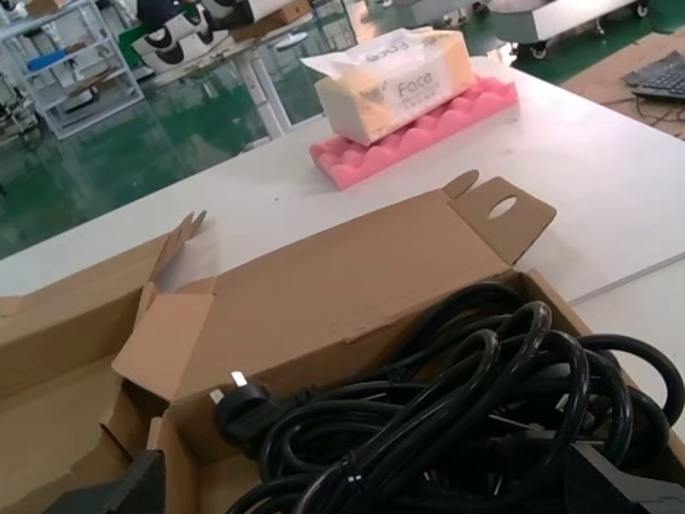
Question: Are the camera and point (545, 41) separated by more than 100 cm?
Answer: yep

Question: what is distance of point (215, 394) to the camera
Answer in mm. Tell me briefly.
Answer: The distance from the camera to point (215, 394) is 345 mm.

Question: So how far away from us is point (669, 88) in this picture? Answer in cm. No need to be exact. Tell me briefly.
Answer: Along the camera's viewing axis, point (669, 88) is 129 cm out.

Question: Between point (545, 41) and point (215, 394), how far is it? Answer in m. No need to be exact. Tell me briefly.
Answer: A straight line from point (215, 394) to point (545, 41) would be 2.52 m long.

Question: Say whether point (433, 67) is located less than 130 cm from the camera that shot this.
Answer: yep

